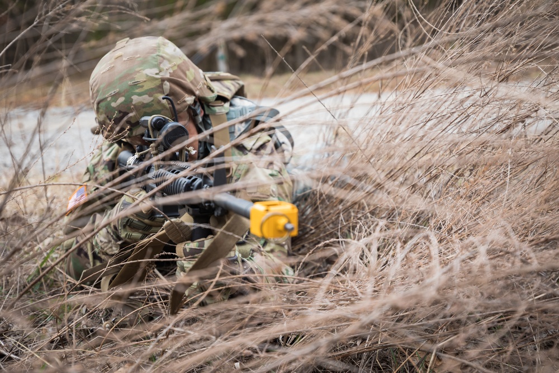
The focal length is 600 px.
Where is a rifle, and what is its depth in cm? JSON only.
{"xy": [195, 207], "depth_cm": 115.3}
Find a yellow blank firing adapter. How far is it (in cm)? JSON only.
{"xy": [274, 219], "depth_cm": 92.9}
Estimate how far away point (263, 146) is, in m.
1.58
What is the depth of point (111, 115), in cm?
143.1
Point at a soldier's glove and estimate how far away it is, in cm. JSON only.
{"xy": [136, 218], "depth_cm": 140.2}
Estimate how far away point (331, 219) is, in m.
1.57
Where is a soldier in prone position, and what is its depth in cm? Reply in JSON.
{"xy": [122, 131], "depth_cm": 145.4}
